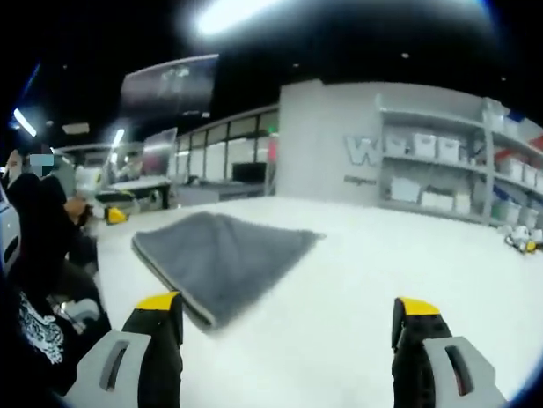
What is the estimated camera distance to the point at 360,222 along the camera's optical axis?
24.89 inches

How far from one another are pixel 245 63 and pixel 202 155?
324.6cm

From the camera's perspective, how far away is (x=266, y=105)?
12.021 ft

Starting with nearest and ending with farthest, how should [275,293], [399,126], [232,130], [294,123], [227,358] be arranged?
1. [227,358]
2. [275,293]
3. [399,126]
4. [294,123]
5. [232,130]

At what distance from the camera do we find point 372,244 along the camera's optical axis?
16.16 inches

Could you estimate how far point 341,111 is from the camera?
2.579 metres

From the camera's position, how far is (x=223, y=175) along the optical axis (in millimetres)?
4867

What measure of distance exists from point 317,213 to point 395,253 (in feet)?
1.463

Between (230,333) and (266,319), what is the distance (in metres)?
0.044

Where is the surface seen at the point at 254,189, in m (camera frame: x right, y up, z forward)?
(-0.270, 0.228, 3.031)

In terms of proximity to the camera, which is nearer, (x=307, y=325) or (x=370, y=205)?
(x=307, y=325)

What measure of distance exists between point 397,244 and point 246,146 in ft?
14.330

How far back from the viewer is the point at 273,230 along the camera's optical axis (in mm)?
469

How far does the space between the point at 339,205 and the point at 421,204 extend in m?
1.646

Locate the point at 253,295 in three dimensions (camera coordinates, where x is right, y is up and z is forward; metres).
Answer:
(-0.023, -0.113, 0.213)

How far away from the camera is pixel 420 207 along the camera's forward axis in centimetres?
172.5

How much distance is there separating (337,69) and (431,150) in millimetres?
1908

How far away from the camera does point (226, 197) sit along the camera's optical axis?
261.5cm

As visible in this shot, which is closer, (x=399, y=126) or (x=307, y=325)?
(x=307, y=325)

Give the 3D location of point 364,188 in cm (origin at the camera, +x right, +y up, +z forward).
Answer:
(135.8, 24.4, 250.2)

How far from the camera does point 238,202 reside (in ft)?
3.466

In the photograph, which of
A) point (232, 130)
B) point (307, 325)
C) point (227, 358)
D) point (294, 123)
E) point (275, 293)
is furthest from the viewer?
point (232, 130)

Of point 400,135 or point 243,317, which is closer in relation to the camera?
point 243,317
